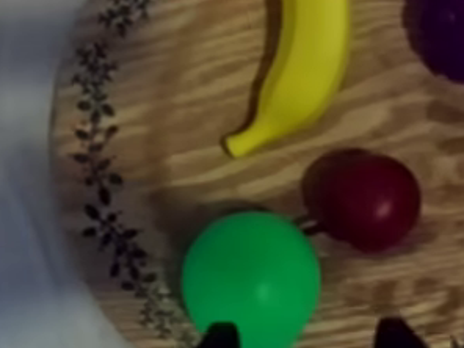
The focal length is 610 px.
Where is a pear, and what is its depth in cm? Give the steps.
Position in the image: (250, 276)
Opposite edges: (199, 234), (300, 335)
Apparent span = √((300 - 199)² + (335 - 234)²) = 143 px
Physical span ≈ 7.0 cm
Depth = focal length · physical span / apparent span = 610 · 7.0 / 143 = 29.9 cm
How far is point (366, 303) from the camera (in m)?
0.355
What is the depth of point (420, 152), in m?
0.346
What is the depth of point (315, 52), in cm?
28.9
